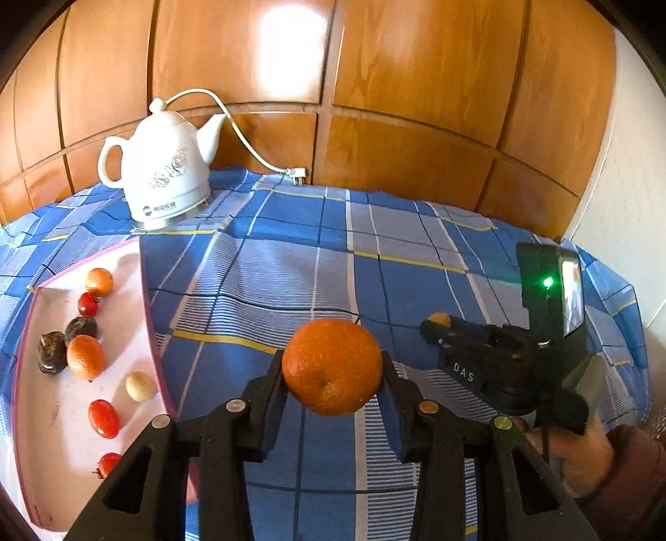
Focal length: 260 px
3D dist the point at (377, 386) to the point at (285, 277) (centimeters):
19.2
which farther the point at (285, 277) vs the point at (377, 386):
point at (285, 277)
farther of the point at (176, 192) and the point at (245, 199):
point at (245, 199)
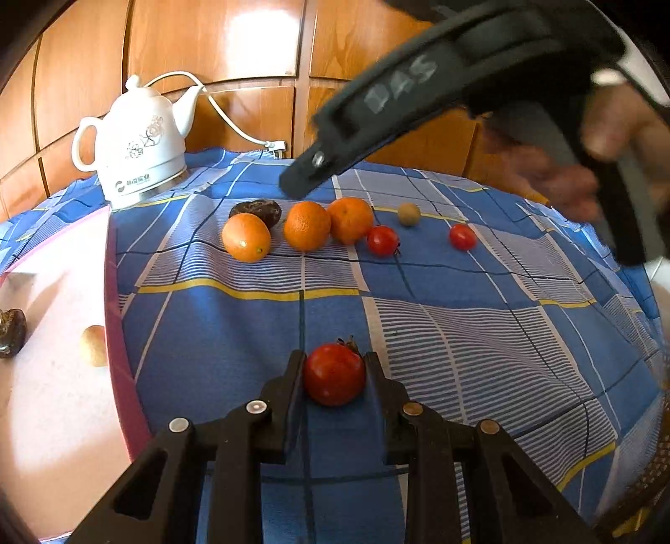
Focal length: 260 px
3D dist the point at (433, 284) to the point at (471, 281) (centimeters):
4.4
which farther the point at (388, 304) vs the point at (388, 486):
point at (388, 304)
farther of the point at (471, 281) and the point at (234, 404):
point at (471, 281)
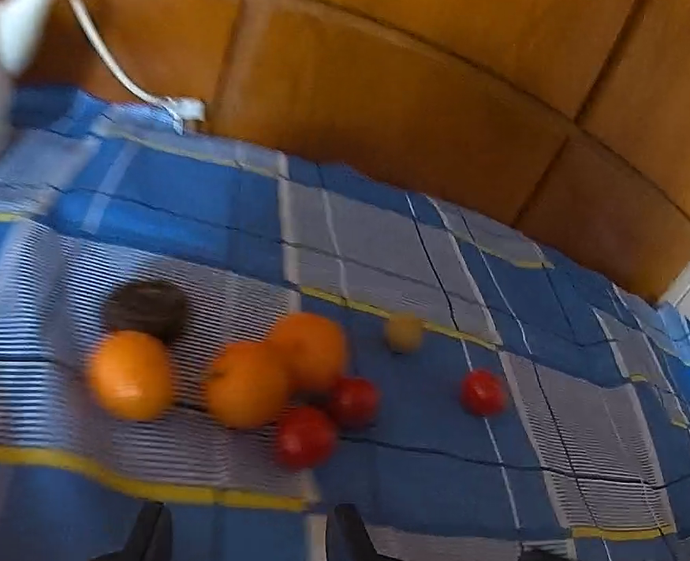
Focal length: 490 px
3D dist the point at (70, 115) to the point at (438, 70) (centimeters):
36.7
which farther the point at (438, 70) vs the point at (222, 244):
point at (438, 70)
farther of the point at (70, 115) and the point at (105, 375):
point at (70, 115)
